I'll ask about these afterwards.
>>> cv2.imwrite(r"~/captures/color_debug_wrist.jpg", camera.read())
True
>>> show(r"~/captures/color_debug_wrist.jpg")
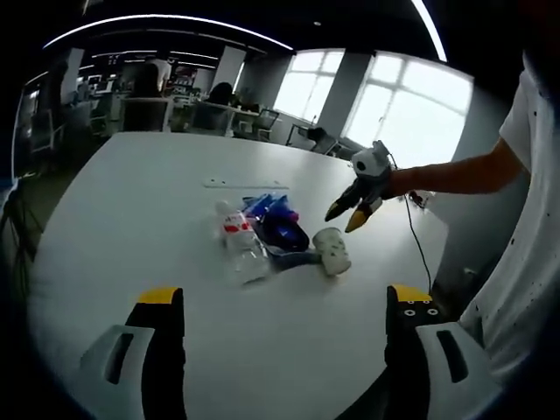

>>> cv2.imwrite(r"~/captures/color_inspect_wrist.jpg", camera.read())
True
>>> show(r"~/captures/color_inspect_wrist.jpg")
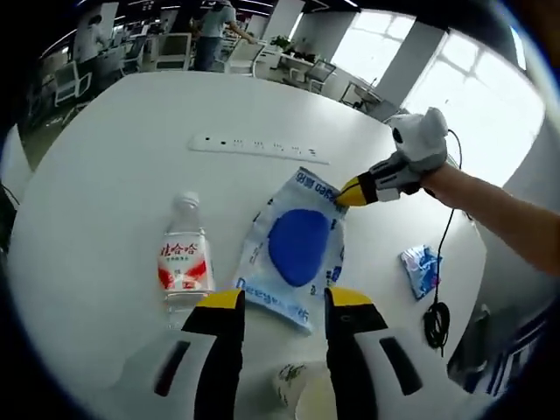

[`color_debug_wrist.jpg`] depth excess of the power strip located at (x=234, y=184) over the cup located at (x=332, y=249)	19.6cm
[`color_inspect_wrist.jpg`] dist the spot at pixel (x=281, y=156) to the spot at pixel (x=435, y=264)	41.7cm
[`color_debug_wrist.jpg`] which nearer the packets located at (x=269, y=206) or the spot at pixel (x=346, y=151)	the packets located at (x=269, y=206)
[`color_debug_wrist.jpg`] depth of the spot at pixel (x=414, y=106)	178.2cm
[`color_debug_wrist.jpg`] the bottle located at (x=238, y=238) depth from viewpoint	29.0cm
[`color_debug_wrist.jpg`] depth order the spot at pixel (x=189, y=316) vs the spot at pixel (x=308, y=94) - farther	the spot at pixel (x=308, y=94)
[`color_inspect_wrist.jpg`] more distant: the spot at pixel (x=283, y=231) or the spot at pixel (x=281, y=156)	the spot at pixel (x=281, y=156)
